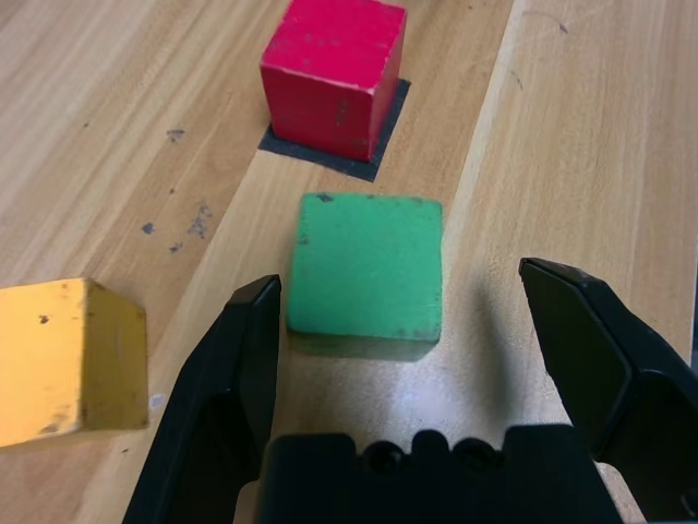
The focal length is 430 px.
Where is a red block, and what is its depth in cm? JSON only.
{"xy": [334, 74], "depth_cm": 13.9}
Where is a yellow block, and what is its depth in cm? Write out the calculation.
Pixel: (68, 358)
Endpoints: (74, 278), (74, 431)
Size in pixels = 431 - 278 = 153 px
True size: about 3.9 cm
Depth = focal length * true size / size in pixels = 430 * 3.9 / 153 = 11.0 cm
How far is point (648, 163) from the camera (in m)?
0.173
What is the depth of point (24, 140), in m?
0.175
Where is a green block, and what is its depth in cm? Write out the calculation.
Pixel: (369, 263)
Endpoints: (289, 271), (442, 281)
Size in pixels = sqrt((442 - 289)^2 + (281 - 271)^2) = 153 px
True size: about 4.1 cm
Depth = focal length * true size / size in pixels = 430 * 4.1 / 153 = 11.5 cm
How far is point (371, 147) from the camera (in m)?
0.165
